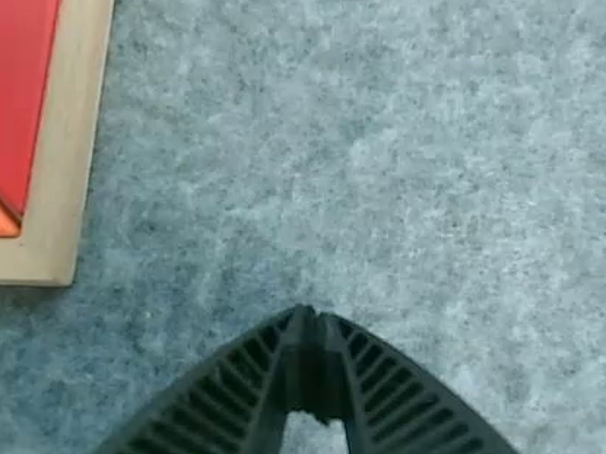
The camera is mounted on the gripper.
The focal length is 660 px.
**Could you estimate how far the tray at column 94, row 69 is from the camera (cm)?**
16.2

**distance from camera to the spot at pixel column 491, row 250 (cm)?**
15.1

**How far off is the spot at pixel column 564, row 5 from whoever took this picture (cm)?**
16.6

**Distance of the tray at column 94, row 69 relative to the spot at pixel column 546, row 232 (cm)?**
11.5

